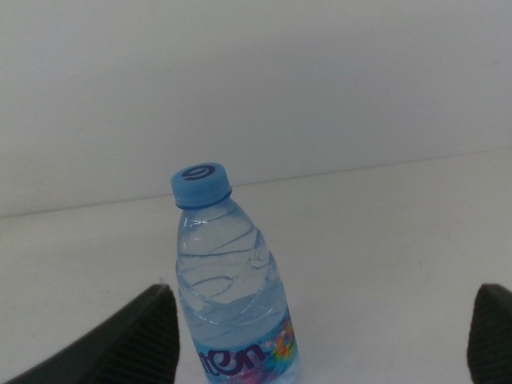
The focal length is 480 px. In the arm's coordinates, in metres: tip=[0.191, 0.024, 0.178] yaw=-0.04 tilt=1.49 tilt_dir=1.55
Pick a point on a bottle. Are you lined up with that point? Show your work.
Bottle: at (230, 288)
Going straight down, the gripper lands: below the picture
Error right in the picture ≈ -0.058 m
Error up in the picture ≈ 0.136 m
Picture right, in the arm's axes = (cos(yaw), sin(yaw)) = (cos(-0.04), sin(-0.04)) = (0.999, -0.040)
Picture up, in the arm's axes = (-sin(yaw), cos(yaw)) = (0.040, 0.999)
Move = error right · picture right + error up · picture up = -0.058 · (0.999, -0.040) + 0.136 · (0.040, 0.999) = (-0.053, 0.138) m
New position = tip + move = (0.191, 0.024) + (-0.053, 0.138) = (0.138, 0.162) m
Distance to move = √((-0.053)² + 0.138²) = 0.148 m
Lined up (within 0.02 m)? 0.148 ≥ 0.02, so no
